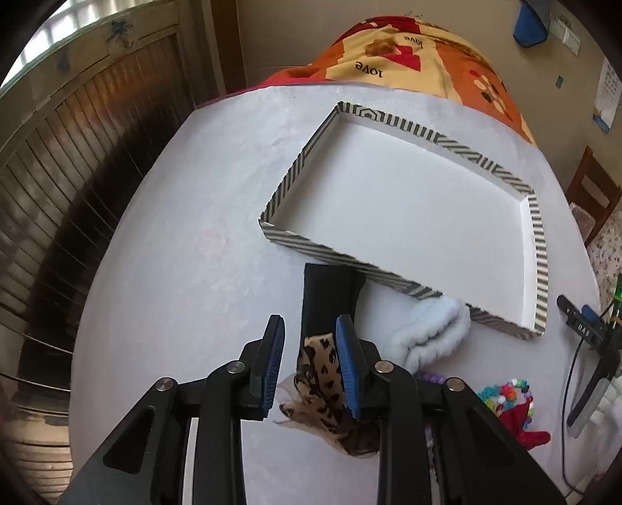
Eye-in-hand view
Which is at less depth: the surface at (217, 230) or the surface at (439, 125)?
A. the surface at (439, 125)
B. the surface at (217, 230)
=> B. the surface at (217, 230)
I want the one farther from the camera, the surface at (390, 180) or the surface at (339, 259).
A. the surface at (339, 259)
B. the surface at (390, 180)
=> B. the surface at (390, 180)
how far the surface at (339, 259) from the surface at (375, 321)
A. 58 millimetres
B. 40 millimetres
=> A. 58 millimetres
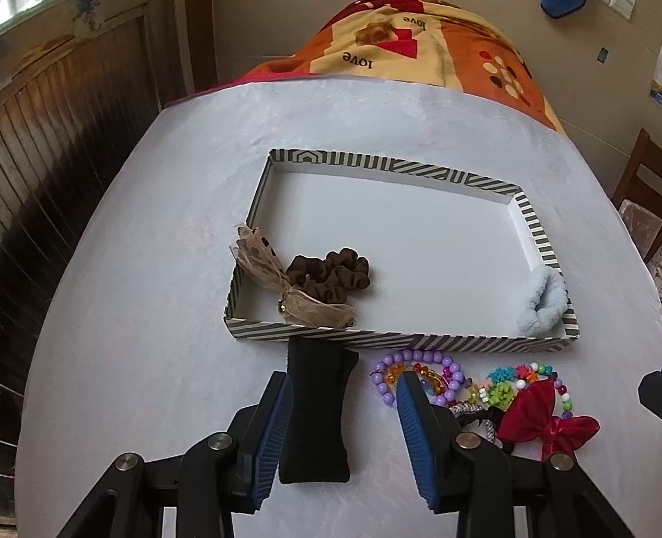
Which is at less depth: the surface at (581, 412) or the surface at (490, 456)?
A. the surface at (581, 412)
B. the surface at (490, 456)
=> B. the surface at (490, 456)
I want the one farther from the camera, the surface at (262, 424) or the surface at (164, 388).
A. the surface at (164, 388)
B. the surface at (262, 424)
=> A. the surface at (164, 388)
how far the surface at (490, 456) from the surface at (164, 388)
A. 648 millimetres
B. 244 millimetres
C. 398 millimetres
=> B. 244 millimetres
